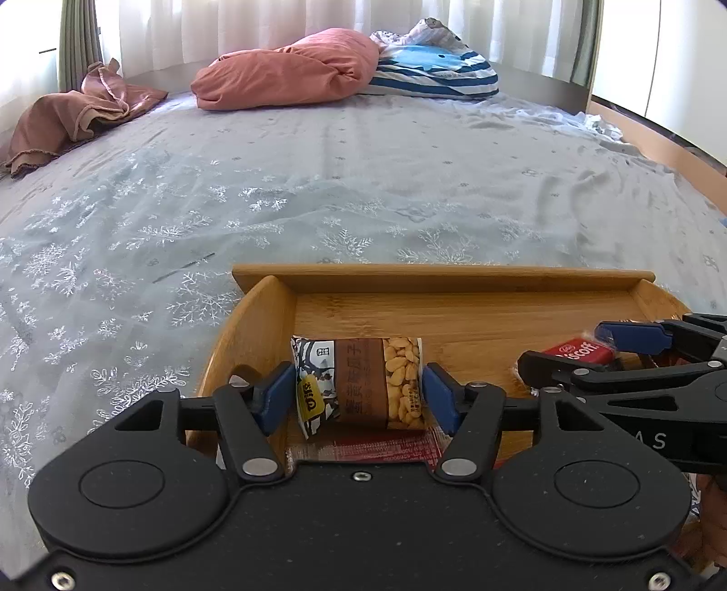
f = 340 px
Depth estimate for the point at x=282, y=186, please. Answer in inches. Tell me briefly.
The distance between the lens and the point at x=282, y=186 is 13.6in.
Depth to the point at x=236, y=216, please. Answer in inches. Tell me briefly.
From where the picture was taken, the point at x=236, y=216 is about 11.7in away.
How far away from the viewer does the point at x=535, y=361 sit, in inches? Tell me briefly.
The z-distance from the camera to the point at x=535, y=361 is 6.0in.
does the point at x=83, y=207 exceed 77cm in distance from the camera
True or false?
false
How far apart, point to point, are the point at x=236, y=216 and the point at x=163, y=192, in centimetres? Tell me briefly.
The distance of the point at x=236, y=216 from the point at x=163, y=192 is about 14.1cm.
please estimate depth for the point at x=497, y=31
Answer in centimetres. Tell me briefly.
The estimated depth of the point at x=497, y=31 from the camera is 105.6cm.
